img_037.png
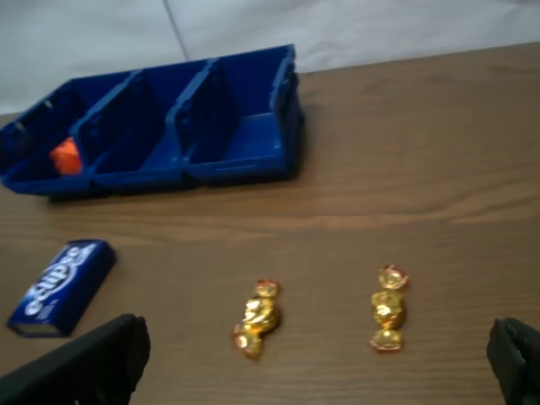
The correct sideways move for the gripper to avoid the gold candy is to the left.
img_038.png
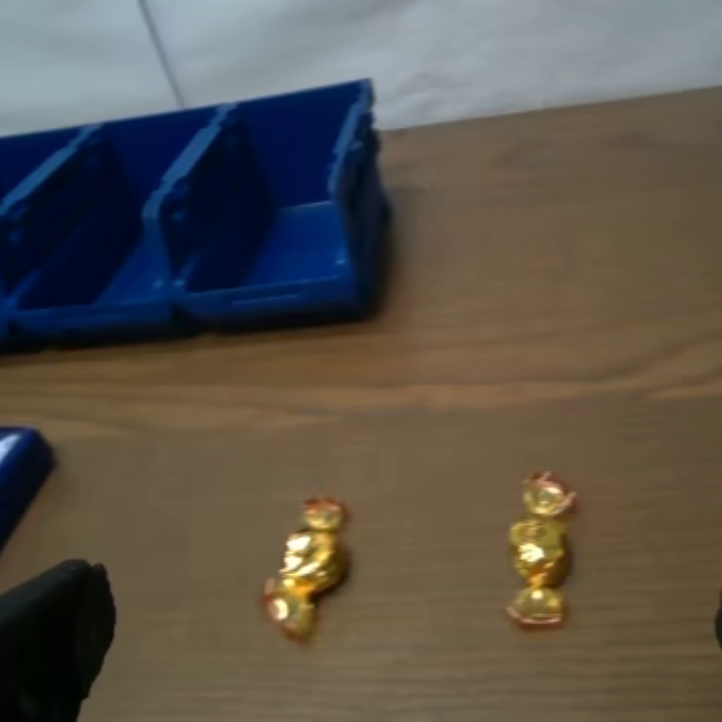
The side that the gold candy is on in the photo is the right.
